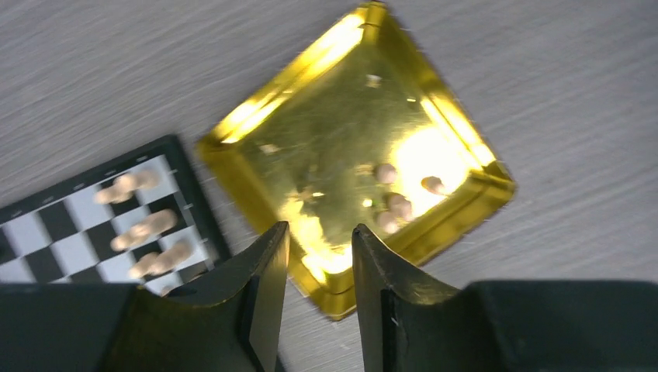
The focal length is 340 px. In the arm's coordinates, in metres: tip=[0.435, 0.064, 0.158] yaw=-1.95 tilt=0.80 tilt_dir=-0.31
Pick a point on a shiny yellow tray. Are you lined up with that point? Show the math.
Shiny yellow tray: pixel (357, 110)
Going straight down, the gripper lands at: (332, 198)
Gap right in the picture ≈ 0.020 m
Gap up in the picture ≈ 0.074 m
Picture right, in the arm's axes = (cos(yaw), sin(yaw)) = (cos(-1.95), sin(-1.95)) = (-0.370, -0.929)
Picture up, in the arm's axes = (-sin(yaw), cos(yaw)) = (0.929, -0.370)
Move = gap right · picture right + gap up · picture up = 0.020 · (-0.370, -0.929) + 0.074 · (0.929, -0.370) = (0.061, -0.046) m
Target = tip + move = (0.435, 0.064) + (0.061, -0.046) = (0.496, 0.018) m
Distance to move = √(0.061² + (-0.046)²) = 0.076 m
Lined up (within 0.02 m)? 0.076 ≥ 0.02, so no
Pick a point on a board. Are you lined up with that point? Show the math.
Board: pixel (58, 228)
Going straight down, the gripper lands at: (332, 198)
Gap right in the picture ≈ -0.240 m
Gap up in the picture ≈ -0.027 m
Picture right, in the arm's axes = (cos(yaw), sin(yaw)) = (cos(-1.95), sin(-1.95)) = (-0.370, -0.929)
Picture up, in the arm's axes = (-sin(yaw), cos(yaw)) = (0.929, -0.370)
Move = gap right · picture right + gap up · picture up = -0.240 · (-0.370, -0.929) + (-0.027) · (0.929, -0.370) = (0.064, 0.233) m
Target = tip + move = (0.435, 0.064) + (0.064, 0.233) = (0.499, 0.297) m
Distance to move = √(0.064² + 0.233²) = 0.242 m
Lined up (within 0.02 m)? 0.242 ≥ 0.02, so no
